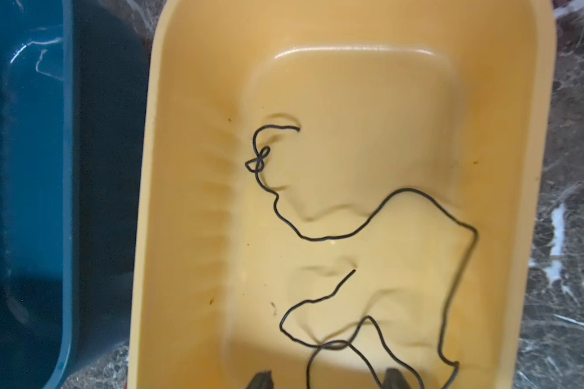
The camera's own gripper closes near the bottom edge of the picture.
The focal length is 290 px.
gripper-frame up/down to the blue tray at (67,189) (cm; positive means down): -3.5
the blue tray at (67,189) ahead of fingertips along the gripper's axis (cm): 7.6
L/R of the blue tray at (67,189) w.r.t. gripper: left
